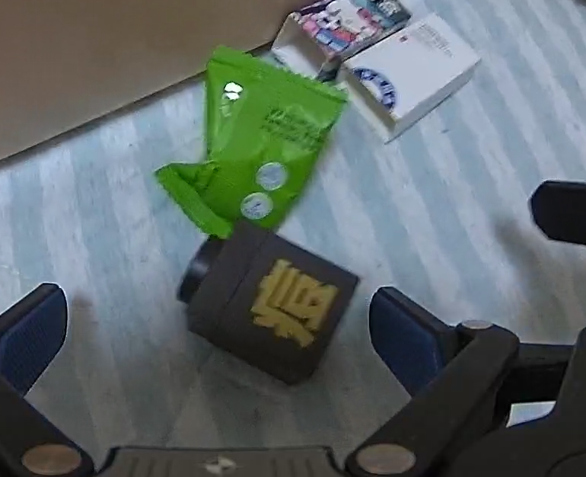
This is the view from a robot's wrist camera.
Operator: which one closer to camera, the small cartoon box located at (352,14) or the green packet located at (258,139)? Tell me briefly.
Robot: Going with the green packet.
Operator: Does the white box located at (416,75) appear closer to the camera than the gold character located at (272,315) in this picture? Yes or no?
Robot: no
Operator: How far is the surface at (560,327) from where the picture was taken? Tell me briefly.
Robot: 0.195 metres.
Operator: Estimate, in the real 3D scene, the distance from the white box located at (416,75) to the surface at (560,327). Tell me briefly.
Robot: That's roughly 0.110 metres.
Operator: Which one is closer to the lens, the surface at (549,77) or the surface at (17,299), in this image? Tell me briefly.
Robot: Closer: the surface at (17,299)
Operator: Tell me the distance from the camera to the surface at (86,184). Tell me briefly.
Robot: 0.184 metres from the camera.
